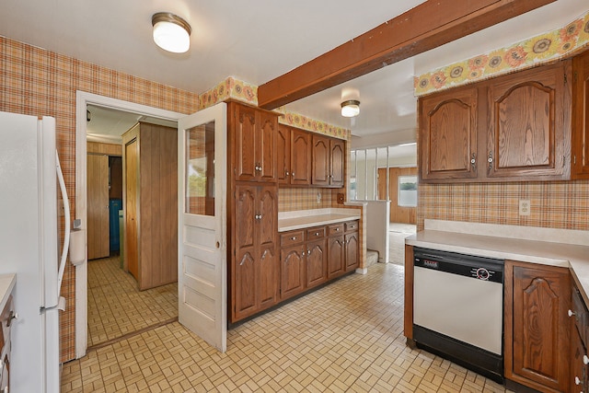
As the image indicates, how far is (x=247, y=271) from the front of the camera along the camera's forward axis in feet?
8.02

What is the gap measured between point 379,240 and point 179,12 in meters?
4.38

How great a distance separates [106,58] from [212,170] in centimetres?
116

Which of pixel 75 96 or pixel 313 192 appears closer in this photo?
pixel 75 96

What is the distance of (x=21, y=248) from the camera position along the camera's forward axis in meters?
1.13

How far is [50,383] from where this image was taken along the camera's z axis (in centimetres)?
125

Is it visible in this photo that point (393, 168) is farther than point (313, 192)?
Yes

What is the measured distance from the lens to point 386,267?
439 cm

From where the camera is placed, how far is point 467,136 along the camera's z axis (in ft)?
6.81

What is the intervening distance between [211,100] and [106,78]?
2.79 ft

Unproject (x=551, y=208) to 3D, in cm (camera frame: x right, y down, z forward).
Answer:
(201, 9, 199)

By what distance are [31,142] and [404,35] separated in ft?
6.47

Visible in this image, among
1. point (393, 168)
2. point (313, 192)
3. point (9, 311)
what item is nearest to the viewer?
point (9, 311)

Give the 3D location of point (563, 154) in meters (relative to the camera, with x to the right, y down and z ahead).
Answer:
(1.83, -0.29, 1.73)

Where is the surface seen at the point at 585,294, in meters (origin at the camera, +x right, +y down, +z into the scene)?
(1.24, 0.42, 1.09)

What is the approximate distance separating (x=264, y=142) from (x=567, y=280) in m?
2.37

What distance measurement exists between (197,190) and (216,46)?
123cm

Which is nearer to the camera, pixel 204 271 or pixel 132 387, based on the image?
pixel 132 387

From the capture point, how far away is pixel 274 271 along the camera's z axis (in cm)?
271

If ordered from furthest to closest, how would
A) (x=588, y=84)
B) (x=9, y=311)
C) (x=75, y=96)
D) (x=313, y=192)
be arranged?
(x=313, y=192) → (x=75, y=96) → (x=588, y=84) → (x=9, y=311)

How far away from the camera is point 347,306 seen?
289 centimetres

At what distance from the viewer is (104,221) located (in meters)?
4.68

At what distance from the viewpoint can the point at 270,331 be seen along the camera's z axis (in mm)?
2404
